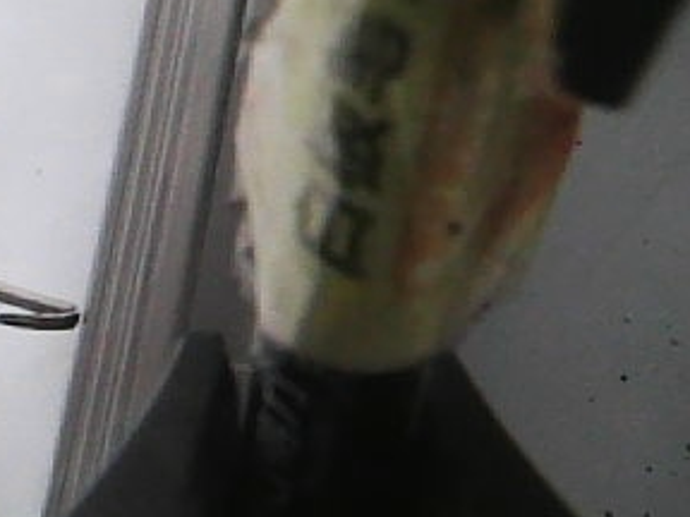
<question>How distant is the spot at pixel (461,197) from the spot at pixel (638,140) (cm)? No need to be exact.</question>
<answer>approximately 98 cm</answer>
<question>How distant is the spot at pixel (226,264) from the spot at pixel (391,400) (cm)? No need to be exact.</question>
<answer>approximately 14 cm</answer>
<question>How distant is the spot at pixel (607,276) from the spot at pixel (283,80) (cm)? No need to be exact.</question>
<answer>approximately 97 cm</answer>
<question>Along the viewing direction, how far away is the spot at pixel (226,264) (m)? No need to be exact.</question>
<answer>approximately 0.23 m</answer>
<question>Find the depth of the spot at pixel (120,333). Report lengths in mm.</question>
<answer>approximately 223 mm</answer>
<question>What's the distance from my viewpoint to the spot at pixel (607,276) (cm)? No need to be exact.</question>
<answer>approximately 102 cm</answer>
